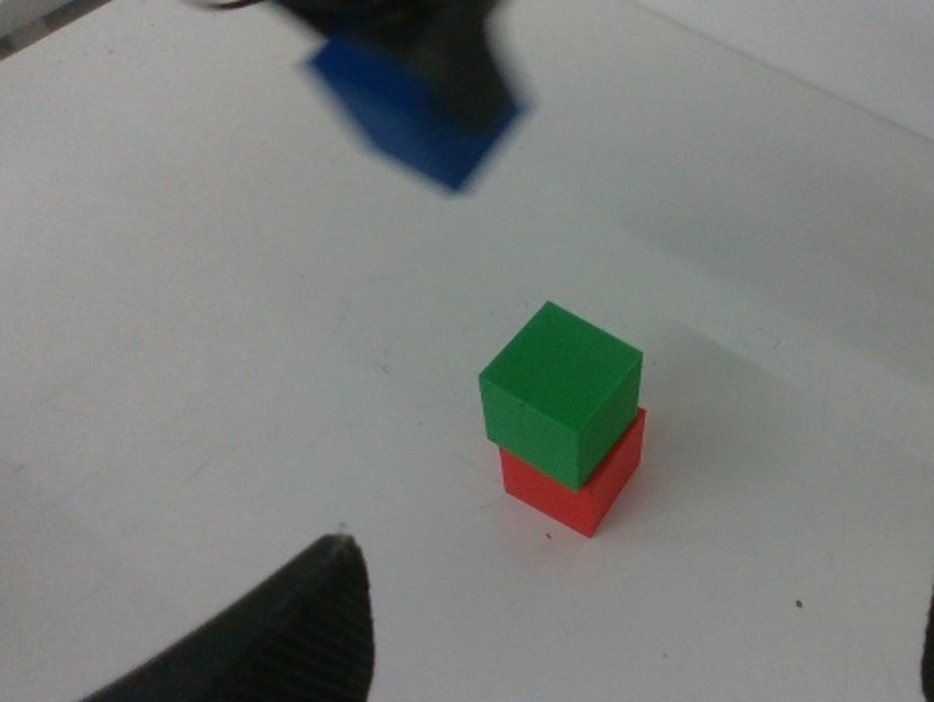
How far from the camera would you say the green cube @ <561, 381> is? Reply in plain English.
I'd say 37.4 cm.
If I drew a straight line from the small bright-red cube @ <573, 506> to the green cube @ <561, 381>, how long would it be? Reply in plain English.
Just about 8.1 cm.
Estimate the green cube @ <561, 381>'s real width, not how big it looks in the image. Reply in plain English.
6.6 cm or so.
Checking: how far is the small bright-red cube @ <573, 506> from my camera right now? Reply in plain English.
The small bright-red cube @ <573, 506> sits about 42.9 cm away.
